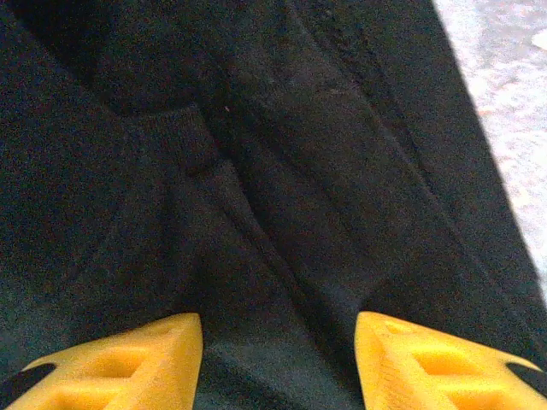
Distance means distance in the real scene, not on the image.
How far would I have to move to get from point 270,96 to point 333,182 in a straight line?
It comes to 26mm.
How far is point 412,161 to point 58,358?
Roughly 90mm.
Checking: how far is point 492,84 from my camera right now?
Maybe 75mm.
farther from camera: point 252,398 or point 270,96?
Point 252,398 is further.
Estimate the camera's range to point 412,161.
83mm from the camera.
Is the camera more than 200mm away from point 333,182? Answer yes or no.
No
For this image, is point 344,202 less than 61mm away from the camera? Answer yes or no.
No
